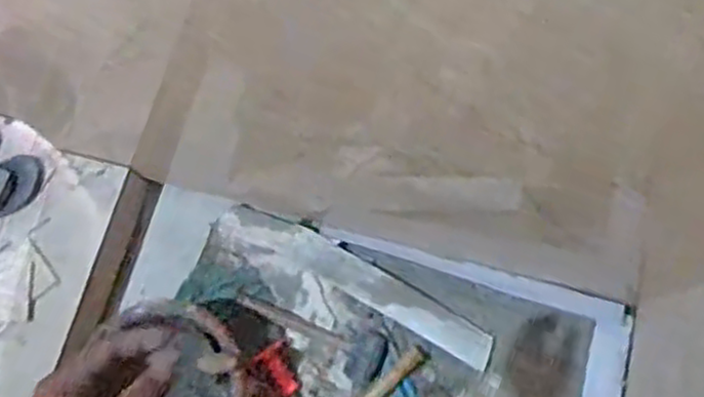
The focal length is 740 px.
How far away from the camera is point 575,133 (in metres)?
1.39

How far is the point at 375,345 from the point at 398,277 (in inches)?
5.23

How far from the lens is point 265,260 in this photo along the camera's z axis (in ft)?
4.77

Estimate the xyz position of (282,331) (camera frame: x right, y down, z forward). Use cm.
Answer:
(-13.1, 25.0, 143.5)

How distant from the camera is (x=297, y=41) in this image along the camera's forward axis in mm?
1490

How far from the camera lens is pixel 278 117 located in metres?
1.52

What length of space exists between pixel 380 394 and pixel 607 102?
68.6cm

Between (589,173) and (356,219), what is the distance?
467 millimetres

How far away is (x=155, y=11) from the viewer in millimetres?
1453

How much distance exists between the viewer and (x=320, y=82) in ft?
4.95

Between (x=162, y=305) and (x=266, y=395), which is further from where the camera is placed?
(x=266, y=395)

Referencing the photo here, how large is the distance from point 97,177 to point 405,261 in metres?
0.60

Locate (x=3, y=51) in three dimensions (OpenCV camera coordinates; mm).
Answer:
(-712, -301, 1514)

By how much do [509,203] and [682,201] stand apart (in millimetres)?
318

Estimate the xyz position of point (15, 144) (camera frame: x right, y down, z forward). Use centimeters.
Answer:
(-63.7, -10.5, 141.8)

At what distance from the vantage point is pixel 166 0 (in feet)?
4.74

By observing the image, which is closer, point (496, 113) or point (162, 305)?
point (162, 305)

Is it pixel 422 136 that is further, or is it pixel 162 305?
pixel 422 136

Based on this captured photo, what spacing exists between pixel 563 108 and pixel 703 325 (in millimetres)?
449

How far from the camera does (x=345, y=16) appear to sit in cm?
145.4

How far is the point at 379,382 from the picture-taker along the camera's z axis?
1411mm
